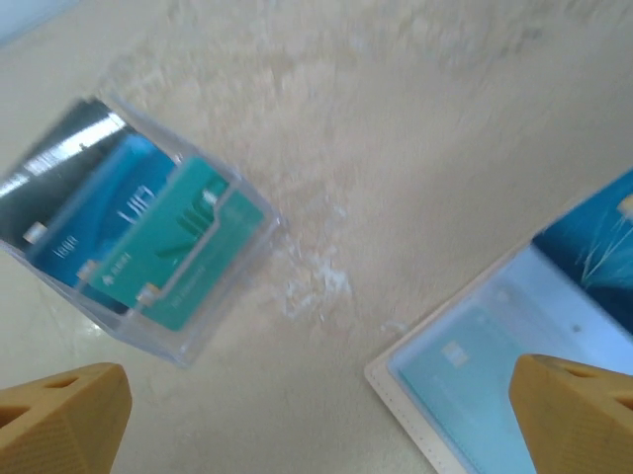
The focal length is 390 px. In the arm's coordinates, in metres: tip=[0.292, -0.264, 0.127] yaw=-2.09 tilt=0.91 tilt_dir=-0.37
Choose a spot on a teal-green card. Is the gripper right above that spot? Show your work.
Teal-green card: pixel (152, 269)
Spot straight below the gripper: (357, 395)
Offset right in the picture ≈ -0.103 m
Offset up in the picture ≈ 0.062 m
Picture right, in the arm's axes = (cos(yaw), sin(yaw)) = (cos(-2.09), sin(-2.09)) = (-0.496, -0.868)
Picture up, in the arm's axes = (-sin(yaw), cos(yaw)) = (0.868, -0.496)
Move = offset right × picture right + offset up × picture up = -0.103 × (-0.496, -0.868) + 0.062 × (0.868, -0.496) = (0.105, 0.059) m
New position = tip + move = (0.292, -0.264) + (0.105, 0.059) = (0.397, -0.205) m
Distance to move = √(0.105² + 0.059²) = 0.120 m
Lined up (within 0.02 m)? 0.120 ≥ 0.02, so no
